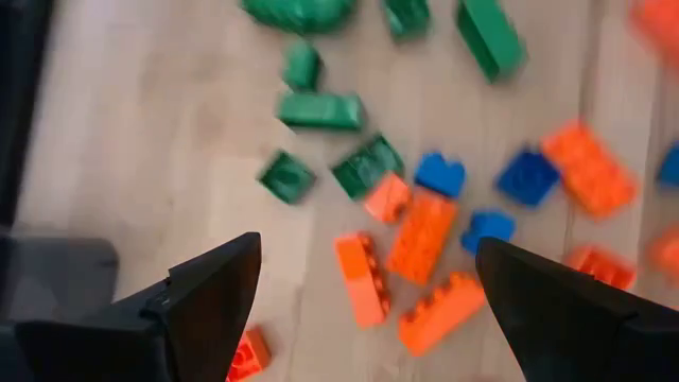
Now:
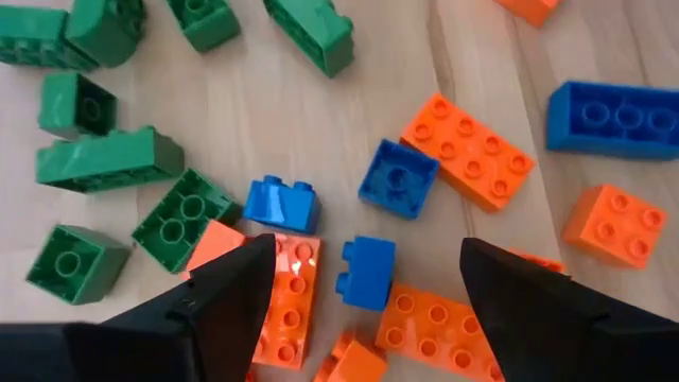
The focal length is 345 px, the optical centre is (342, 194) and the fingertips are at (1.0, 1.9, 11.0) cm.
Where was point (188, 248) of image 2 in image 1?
[365, 187]
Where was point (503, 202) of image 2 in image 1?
[605, 213]
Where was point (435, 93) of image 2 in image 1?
[574, 122]
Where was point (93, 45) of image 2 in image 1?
[326, 25]
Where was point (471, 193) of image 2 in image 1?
[581, 200]
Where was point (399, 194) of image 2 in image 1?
[526, 188]
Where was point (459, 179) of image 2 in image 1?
[575, 189]
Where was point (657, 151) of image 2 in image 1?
out of view
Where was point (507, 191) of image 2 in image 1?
[610, 206]
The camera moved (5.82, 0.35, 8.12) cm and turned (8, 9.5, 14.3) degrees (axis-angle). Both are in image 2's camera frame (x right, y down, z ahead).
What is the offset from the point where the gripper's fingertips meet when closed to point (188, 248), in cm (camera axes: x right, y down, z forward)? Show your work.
Same point in image 1: (365, 187)
Lens distortion: small
With the camera's turn undone = (365, 187) rotated by (-8, -9.5, -14.3) degrees = (312, 237)
Parallax in x = 312 − 188 = 124 px
Pixels from centre = 312 − 342 = -30 px
Depth = (focal length × move right − pixels from centre × move ahead) / parallax = (345 × 5.82 − (-30) × 8.12) / 124 = (2007.9 − (-243.6)) / 124 = 2251.5 / 124 = 18.2 cm
Right of the camera = (x − centre x) × depth / focal length = (188 − 342) × 18.2 / 345 = -8.1 cm
Down from the camera = (y − centre y) × depth / focal length = (248 − 194) × 18.2 / 345 = 2.8 cm
From the fingertips = (right, down, depth) − fingertips = (-8.1, 2.8, 18.2) − (1.0, 1.9, 11.0) = (-9.1, 0.9, 7.2) cm
Would the fingertips close on that exact spot? no
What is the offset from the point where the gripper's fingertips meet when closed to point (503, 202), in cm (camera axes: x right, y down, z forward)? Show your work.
Same point in image 1: (605, 213)
Lens distortion: small, but the parallax is too slight for a reliable depth
Estimated depth ≈ 17.5 cm
Right of the camera = (x − centre x) × depth / focal length = (503 − 342) × 17.5 / 345 = 8.2 cm
Down from the camera = (y − centre y) × depth / focal length = (202 − 194) × 17.5 / 345 = 0.4 cm
From the fingertips = (right, down, depth) − fingertips = (8.2, 0.4, 17.5) − (1.0, 1.9, 11.0) = (7.2, -1.5, 6.5) cm
Would the fingertips close on that exact spot? no
